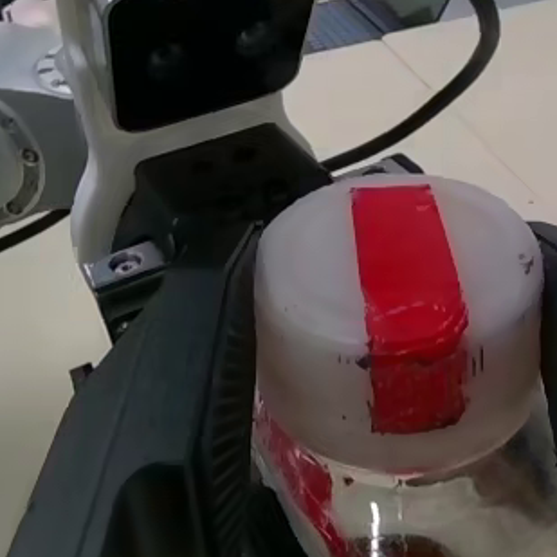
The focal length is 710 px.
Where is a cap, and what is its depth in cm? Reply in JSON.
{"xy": [401, 287], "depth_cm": 8.2}
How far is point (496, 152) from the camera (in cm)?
50.7
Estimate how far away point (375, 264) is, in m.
0.086
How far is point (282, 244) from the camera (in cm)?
9.2
